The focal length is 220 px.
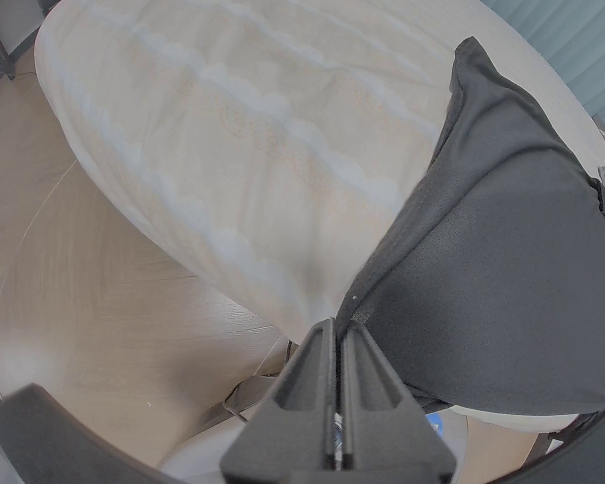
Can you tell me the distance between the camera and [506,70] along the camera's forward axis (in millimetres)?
210

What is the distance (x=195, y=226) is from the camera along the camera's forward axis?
0.11 m

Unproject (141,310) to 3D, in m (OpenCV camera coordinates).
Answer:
(-0.427, 0.189, 0.520)

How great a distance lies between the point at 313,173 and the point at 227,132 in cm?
5.5

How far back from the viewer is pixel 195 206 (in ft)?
0.36

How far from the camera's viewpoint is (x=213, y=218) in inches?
4.36

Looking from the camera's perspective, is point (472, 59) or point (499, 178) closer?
point (499, 178)

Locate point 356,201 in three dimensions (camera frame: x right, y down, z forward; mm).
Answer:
(29, -22, 117)

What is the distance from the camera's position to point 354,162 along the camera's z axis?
12.1 cm

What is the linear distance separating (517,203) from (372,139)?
0.14 m

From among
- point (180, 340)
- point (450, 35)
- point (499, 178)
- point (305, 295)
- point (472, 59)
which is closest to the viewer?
point (305, 295)

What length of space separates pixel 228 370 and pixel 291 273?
1.396 feet

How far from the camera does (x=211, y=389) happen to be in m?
0.41

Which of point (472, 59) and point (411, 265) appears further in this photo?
point (472, 59)

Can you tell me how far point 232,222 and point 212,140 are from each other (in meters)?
0.05

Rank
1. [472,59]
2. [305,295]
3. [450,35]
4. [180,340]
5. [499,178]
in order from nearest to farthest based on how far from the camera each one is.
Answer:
[305,295] < [499,178] < [472,59] < [450,35] < [180,340]

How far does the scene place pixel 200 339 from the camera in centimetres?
44.8

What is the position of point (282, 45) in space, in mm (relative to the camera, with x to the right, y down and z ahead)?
(-21, -149, 130)

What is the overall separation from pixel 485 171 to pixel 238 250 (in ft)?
0.60

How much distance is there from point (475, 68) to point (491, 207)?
184 mm

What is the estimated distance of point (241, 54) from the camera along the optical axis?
0.405ft

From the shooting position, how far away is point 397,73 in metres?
0.15
